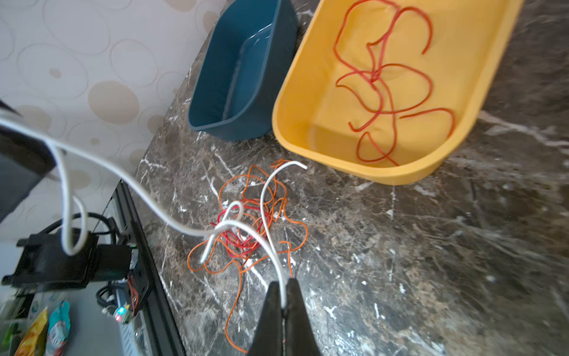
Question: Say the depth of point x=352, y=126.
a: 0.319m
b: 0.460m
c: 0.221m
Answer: c

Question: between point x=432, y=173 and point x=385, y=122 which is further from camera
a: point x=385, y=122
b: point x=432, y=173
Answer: a

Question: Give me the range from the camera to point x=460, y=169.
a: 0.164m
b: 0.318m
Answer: a

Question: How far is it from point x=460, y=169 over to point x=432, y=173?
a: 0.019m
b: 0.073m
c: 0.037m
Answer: a

